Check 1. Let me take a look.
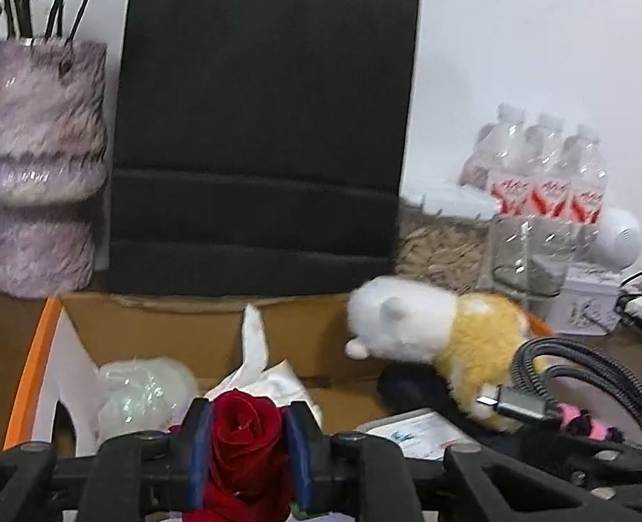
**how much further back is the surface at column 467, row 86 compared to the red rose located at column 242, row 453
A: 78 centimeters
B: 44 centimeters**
B

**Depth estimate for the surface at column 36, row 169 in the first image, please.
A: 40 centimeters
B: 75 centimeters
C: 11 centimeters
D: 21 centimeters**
A

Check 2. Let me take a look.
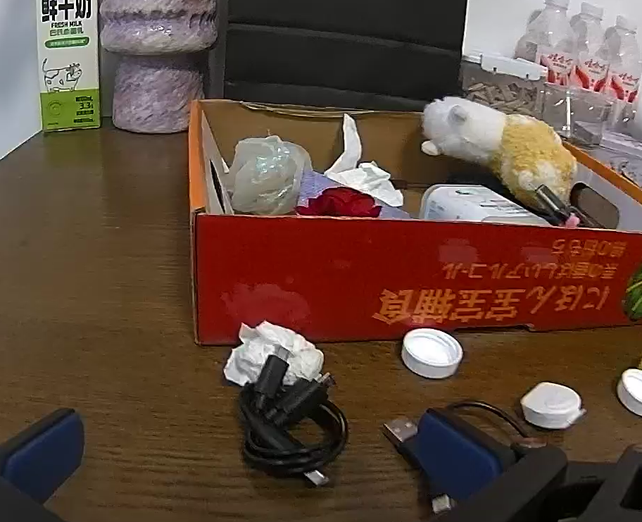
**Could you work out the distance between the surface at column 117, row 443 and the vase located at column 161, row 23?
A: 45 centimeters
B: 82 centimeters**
A

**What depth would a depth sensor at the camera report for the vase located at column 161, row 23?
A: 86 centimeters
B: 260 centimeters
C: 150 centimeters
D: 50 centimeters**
D

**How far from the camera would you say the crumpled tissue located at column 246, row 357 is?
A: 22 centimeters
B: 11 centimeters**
A

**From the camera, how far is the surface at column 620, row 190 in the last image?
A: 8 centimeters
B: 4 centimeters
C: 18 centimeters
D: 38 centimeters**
D

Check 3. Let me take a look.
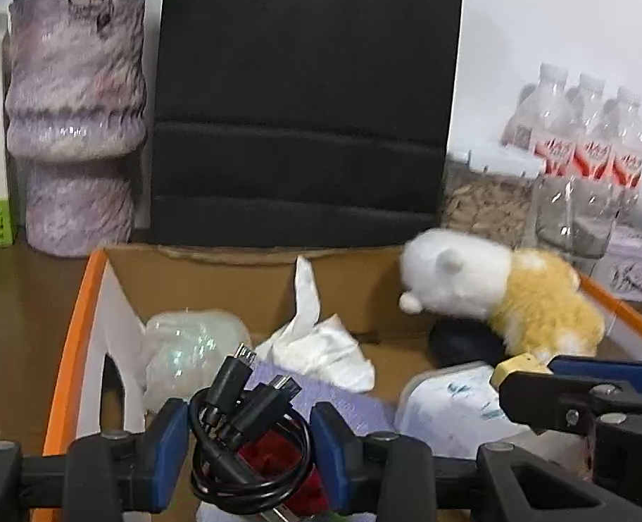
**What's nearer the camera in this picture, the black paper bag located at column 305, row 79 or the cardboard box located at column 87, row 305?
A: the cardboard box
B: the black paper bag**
A

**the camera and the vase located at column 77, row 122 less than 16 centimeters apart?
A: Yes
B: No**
B

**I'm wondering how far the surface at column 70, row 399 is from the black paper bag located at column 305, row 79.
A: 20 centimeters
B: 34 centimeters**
B

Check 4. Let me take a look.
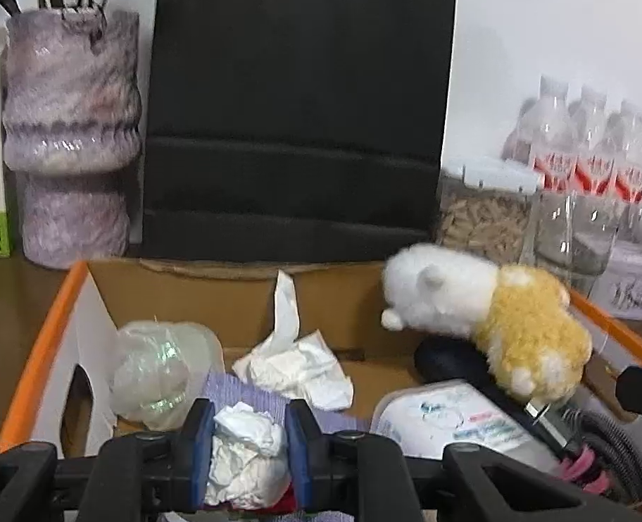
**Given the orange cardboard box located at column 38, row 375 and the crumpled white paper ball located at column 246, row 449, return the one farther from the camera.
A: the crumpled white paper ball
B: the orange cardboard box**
B

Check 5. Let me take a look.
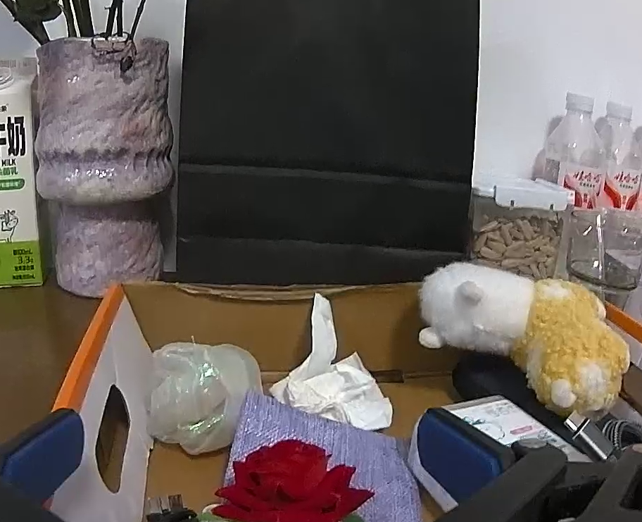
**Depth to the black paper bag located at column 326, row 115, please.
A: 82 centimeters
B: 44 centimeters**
B

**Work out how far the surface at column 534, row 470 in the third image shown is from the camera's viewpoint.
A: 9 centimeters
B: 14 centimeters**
A

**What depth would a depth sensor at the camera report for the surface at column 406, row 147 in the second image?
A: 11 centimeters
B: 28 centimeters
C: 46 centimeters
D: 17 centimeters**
C

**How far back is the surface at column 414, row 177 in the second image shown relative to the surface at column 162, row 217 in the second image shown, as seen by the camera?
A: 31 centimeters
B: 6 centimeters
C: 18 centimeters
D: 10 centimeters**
D

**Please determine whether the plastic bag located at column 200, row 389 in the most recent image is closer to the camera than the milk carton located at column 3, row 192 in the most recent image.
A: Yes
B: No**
A

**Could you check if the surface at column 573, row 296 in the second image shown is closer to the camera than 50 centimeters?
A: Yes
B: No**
A

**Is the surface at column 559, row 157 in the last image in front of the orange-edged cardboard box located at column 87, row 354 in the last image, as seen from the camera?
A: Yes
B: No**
B

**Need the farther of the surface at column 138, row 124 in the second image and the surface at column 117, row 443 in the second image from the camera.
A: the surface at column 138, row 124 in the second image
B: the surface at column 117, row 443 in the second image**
A

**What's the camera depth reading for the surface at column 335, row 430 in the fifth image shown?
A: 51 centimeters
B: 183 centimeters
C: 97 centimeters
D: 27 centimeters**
D

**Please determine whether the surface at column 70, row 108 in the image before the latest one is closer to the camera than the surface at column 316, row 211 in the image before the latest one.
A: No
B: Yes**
B

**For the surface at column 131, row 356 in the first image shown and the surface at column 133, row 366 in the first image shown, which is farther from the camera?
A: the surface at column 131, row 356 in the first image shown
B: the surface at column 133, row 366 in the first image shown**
A

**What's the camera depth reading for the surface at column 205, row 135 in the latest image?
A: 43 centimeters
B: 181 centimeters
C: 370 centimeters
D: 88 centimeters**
A

